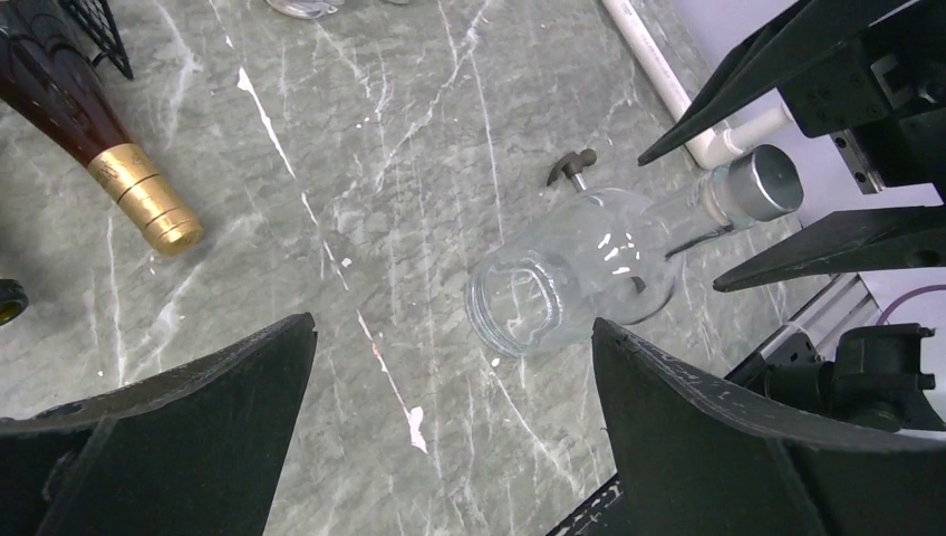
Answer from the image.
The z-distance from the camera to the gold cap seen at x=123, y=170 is 26.9 cm.
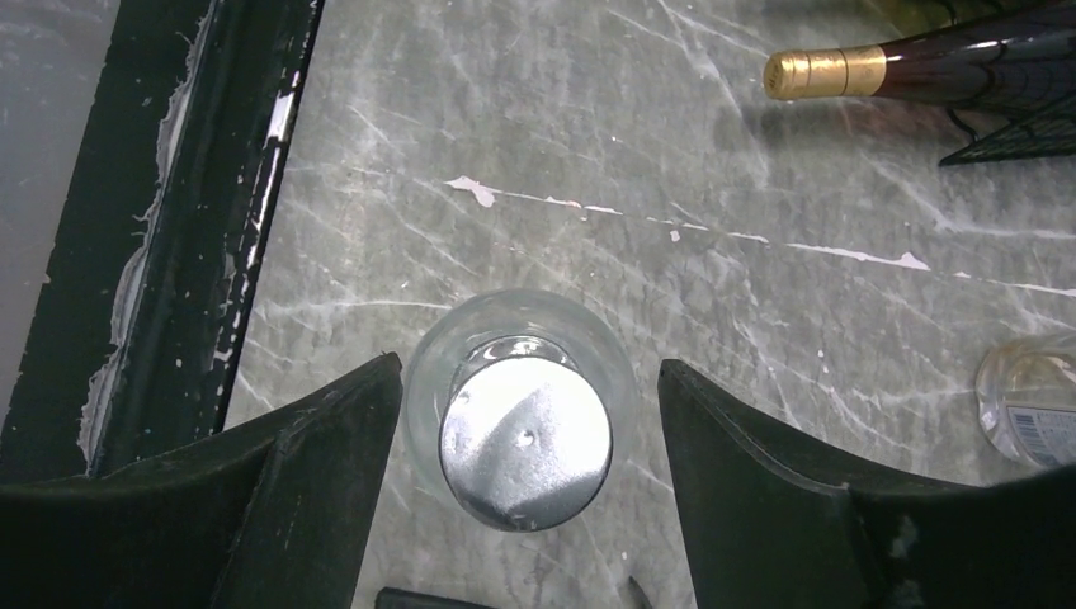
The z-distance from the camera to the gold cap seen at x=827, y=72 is 32.4 cm.
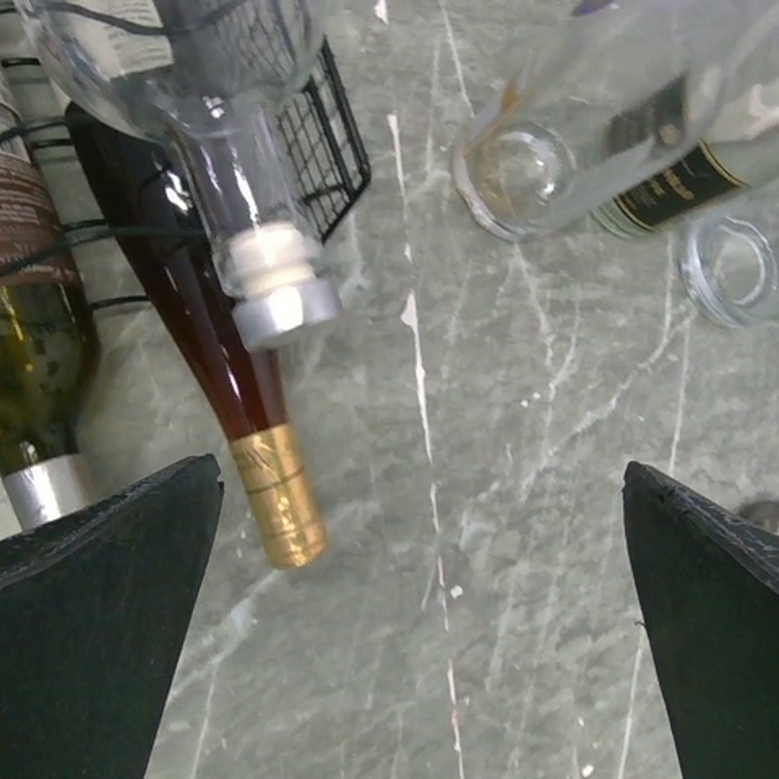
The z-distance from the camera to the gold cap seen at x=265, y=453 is 31.2 cm.
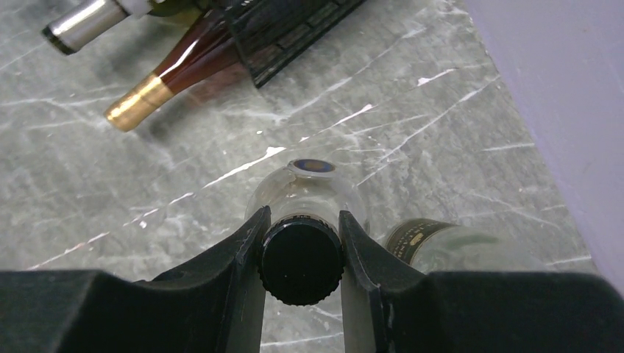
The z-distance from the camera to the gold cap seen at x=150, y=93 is 30.4 cm.
